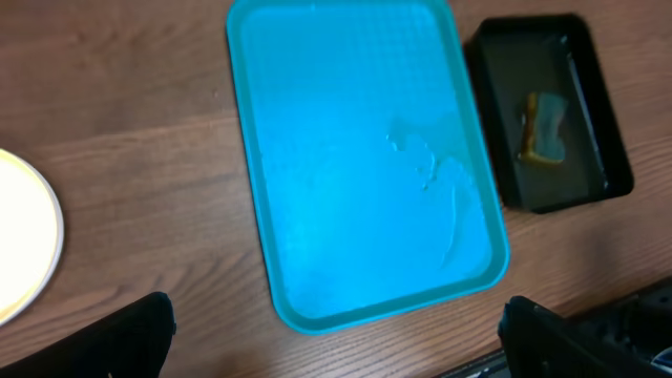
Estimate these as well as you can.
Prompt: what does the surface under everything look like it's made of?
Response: Brown wood or wood-effect laminate

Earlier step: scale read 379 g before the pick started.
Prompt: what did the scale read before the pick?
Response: 379 g

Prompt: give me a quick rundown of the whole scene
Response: A big blue-teal tray sits in the middle of a brown wood-grain surface, empty apart from what look like wet marks. A smaller black tray at the upper right holds a small yellow and green piece, and part of a round white item shows at the left edge. Dark gripper fingers come in at the bottom corners.

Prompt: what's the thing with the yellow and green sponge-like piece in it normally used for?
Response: It's a shallow black tray or bin, normally used for holding small items.

Prompt: How far back from the lens is the tray at (347,158)? Answer in a sentence.
Response: By my estimate, the tray at (347,158) is 16.6 inches from the camera.

